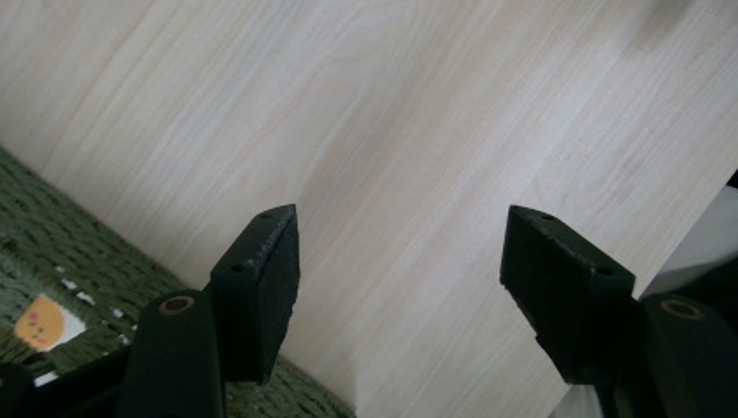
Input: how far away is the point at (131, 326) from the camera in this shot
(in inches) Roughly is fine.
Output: 7 in
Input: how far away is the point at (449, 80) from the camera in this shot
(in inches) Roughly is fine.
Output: 9 in
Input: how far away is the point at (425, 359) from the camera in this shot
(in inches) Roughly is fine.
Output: 10 in
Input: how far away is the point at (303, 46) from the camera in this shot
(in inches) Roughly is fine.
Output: 9 in
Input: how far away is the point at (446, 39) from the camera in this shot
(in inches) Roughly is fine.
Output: 9 in
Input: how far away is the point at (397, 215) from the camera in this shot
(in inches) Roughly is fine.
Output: 10 in
